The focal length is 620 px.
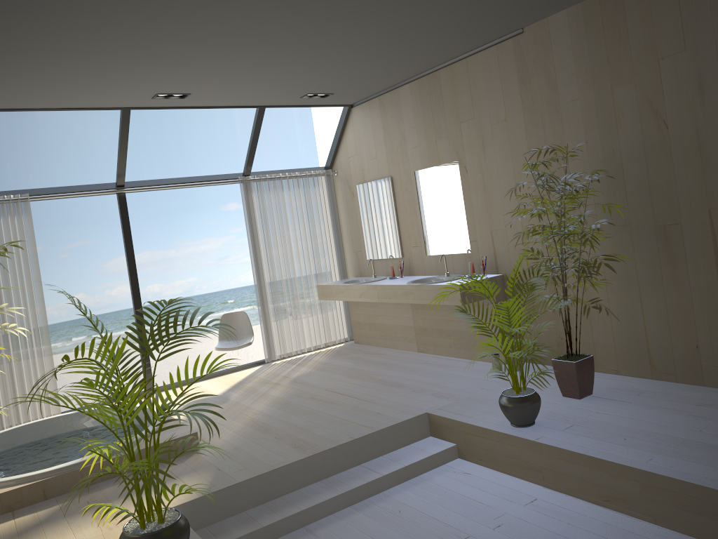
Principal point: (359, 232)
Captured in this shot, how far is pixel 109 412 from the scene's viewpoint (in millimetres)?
2545

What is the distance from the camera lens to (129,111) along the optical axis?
5.74m

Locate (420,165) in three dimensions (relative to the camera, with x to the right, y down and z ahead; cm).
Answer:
(61, -67, 621)

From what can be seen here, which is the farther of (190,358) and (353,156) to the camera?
(190,358)

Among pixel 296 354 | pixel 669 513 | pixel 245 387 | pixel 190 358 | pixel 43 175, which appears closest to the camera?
pixel 669 513

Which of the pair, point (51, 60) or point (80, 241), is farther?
point (80, 241)

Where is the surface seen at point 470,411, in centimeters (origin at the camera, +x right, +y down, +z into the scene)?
(77, 124, 429)

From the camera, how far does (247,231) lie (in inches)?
271

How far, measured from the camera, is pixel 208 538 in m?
3.34

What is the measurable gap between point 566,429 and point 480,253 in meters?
2.20

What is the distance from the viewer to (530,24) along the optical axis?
4.88 meters

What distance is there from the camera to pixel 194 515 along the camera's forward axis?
11.3 ft

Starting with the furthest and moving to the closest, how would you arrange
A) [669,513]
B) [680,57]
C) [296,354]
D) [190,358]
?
[190,358]
[296,354]
[680,57]
[669,513]

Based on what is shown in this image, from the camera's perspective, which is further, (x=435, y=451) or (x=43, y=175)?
(x=43, y=175)

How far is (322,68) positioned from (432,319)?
263 cm

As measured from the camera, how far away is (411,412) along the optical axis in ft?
14.6

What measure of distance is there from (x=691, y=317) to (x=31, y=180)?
590 inches

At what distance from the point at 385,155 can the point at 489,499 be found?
12.9 ft

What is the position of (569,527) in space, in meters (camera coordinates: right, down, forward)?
(1.05, 1.48, 3.10)

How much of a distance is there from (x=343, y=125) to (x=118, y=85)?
2861mm

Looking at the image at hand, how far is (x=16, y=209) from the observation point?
5657mm

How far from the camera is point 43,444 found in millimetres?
4924

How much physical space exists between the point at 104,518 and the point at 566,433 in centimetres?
264
